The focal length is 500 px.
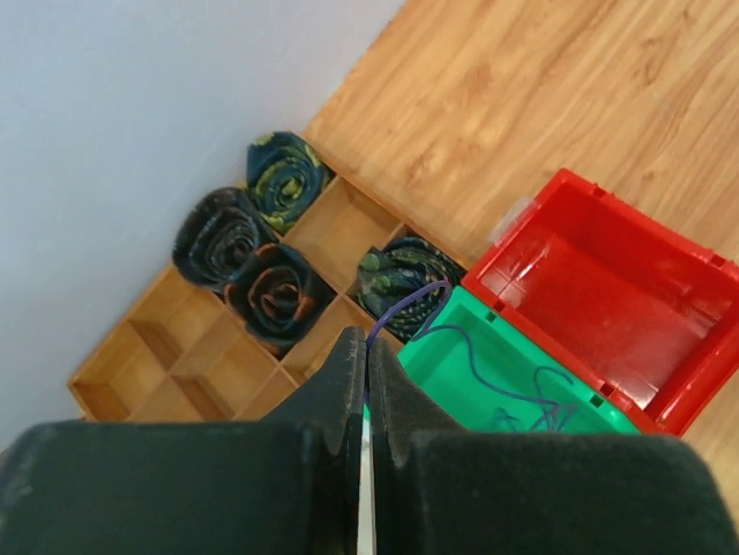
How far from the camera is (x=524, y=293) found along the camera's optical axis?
43.3 centimetres

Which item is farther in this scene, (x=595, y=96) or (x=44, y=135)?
(x=595, y=96)

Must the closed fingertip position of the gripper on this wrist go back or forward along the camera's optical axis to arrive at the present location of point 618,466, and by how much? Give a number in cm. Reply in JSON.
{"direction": "back", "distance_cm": 11.6}

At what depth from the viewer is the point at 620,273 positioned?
41.3 centimetres

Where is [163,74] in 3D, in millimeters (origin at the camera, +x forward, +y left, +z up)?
(413, 171, 168)

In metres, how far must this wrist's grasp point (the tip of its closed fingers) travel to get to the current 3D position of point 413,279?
0.26

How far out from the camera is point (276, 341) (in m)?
0.41

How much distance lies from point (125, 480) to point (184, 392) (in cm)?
46.9

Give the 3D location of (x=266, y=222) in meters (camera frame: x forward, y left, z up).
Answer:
(0.477, 0.099, 0.052)

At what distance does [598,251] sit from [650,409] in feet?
0.43

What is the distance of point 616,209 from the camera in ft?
1.17

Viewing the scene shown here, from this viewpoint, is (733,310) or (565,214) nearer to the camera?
(733,310)

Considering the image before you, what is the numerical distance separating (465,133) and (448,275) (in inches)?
6.75

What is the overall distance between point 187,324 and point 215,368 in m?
0.06

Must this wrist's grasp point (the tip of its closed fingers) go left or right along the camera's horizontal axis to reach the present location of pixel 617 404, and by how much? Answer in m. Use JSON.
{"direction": "right", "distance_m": 0.160}

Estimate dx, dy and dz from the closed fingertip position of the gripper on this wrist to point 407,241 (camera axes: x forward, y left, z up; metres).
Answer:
(0.288, -0.033, 0.052)

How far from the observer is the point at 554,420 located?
38.5 centimetres

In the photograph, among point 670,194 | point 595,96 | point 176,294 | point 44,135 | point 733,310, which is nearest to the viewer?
point 733,310

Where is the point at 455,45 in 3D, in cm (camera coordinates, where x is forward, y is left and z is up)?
(53.9, -9.3, 25.0)

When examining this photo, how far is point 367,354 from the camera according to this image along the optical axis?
4.85 inches

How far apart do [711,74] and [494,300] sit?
11.87 inches

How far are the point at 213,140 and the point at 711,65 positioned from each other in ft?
1.53

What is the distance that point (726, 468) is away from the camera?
35.3 cm

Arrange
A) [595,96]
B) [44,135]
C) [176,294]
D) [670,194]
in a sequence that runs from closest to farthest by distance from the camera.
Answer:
[44,135] < [670,194] < [595,96] < [176,294]

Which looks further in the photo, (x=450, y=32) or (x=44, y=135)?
(x=450, y=32)

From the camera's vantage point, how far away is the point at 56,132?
0.37m

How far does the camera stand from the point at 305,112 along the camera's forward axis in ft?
1.82
